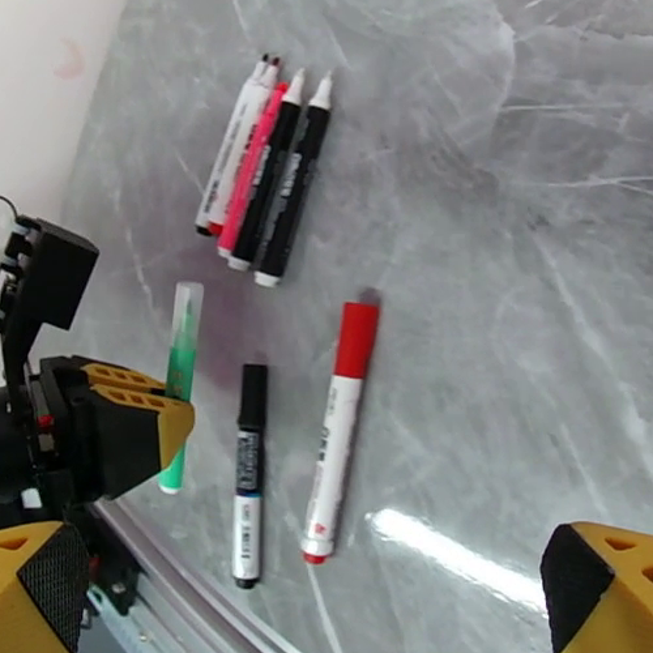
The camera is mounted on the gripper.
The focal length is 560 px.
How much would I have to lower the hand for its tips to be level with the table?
The tips are 0.159 m up.

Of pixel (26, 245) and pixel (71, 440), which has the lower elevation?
It's pixel (71, 440).

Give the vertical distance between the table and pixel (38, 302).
It's 0.149 m up.

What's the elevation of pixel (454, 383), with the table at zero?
Its height is 0.000 m.

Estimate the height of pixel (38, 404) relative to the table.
Its height is 0.143 m.

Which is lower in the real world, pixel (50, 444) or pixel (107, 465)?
It's pixel (107, 465).

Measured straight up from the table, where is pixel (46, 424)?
It's 0.142 m up.

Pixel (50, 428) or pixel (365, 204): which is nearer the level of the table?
It's pixel (365, 204).

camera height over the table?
It's 0.231 m up.

